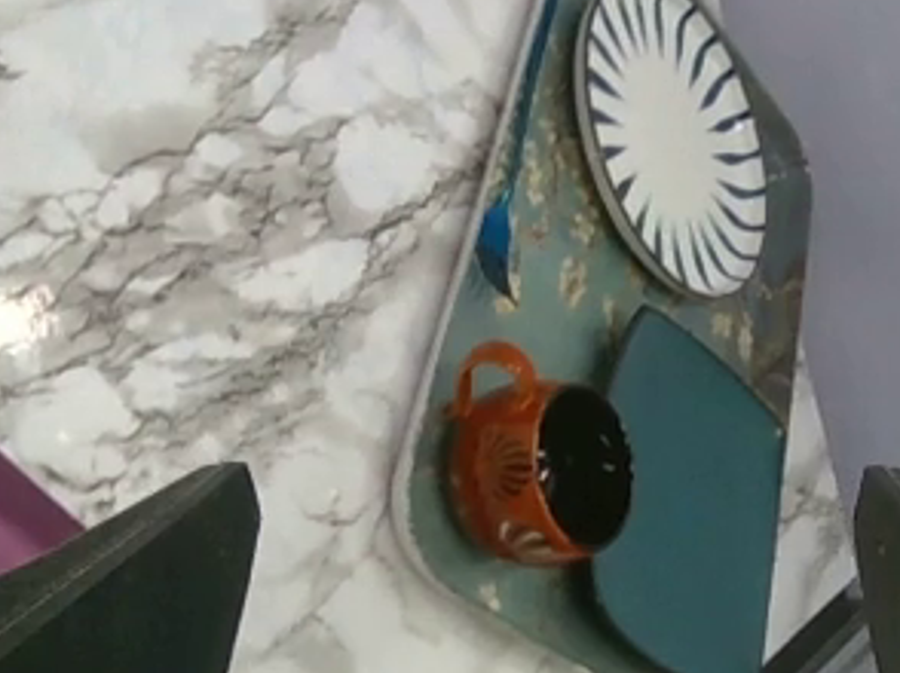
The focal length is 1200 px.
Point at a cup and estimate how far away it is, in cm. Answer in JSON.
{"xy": [543, 463], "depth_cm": 50.9}
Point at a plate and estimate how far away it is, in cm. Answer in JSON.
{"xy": [671, 142], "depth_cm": 73.8}
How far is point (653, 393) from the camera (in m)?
0.640
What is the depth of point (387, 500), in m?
0.509
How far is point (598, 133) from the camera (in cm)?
64.7
